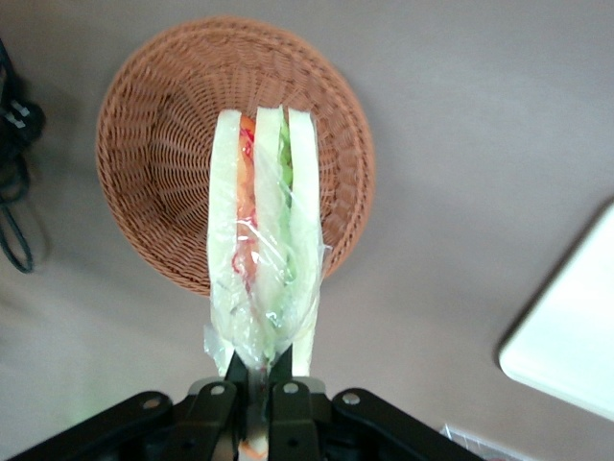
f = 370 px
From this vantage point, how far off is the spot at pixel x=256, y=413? ~133 millimeters.
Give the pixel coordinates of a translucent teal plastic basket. There isn't a translucent teal plastic basket in this view.
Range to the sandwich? ~149 millimeters.
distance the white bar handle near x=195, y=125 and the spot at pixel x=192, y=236 I can't spot any white bar handle.
